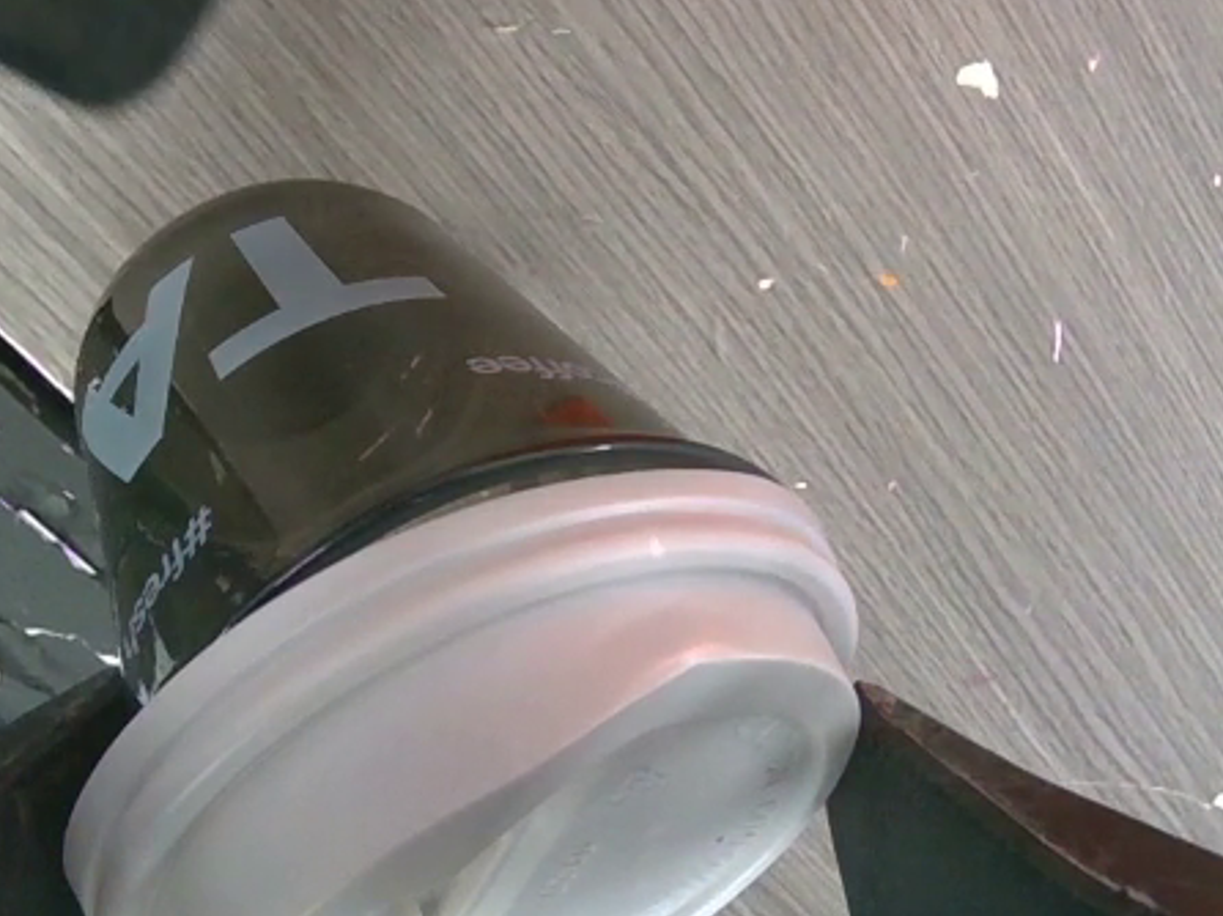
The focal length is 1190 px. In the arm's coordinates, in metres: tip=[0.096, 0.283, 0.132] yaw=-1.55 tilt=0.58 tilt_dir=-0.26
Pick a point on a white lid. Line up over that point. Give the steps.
White lid: pixel (489, 755)
Going straight down, the gripper lands at: (488, 707)
Error right in the picture ≈ -0.009 m
Error up in the picture ≈ 0.020 m (measured in the arm's xy plane; from this camera angle, the point appears below the landing spot)
Picture right, in the arm's axes = (cos(yaw), sin(yaw)) = (cos(-1.55), sin(-1.55)) = (0.021, -1.000)
Picture up, in the arm's axes = (-sin(yaw), cos(yaw)) = (1.000, 0.021)
Move = error right × picture right + error up × picture up = -0.009 × (0.021, -1.000) + 0.020 × (1.000, 0.021) = (0.020, 0.009) m
Goal = tip + move = (0.096, 0.283) + (0.020, 0.009) = (0.116, 0.292) m
Distance to move = √(0.020² + 0.009²) = 0.022 m
Lined up before moving (within 0.02 m)? 0.022 ≥ 0.02, so no
